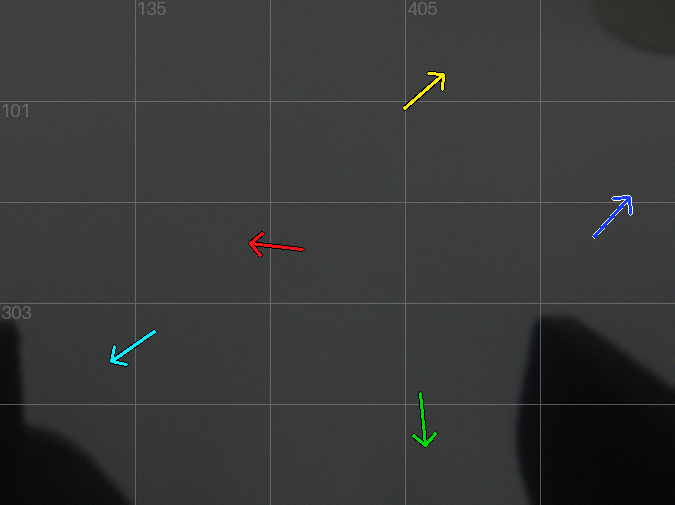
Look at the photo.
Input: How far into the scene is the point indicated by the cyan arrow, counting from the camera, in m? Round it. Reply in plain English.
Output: It's about 0.35 meters away.
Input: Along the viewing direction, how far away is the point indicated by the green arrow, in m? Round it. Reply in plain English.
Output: Roughly 0.34 meters.
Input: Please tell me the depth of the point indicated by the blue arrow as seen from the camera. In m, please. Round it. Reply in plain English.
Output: I'd estimate 0.39 meters.
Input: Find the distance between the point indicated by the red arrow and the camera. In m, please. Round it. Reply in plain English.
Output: Estimated at 0.37 meters.
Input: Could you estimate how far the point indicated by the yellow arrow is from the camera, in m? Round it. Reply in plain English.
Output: 0.42 meters.
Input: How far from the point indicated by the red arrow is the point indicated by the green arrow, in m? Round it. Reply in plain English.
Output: Around 0.10 meters, point to point.
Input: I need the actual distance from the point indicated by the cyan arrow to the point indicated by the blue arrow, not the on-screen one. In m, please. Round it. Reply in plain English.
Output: Roughly 0.22 meters.
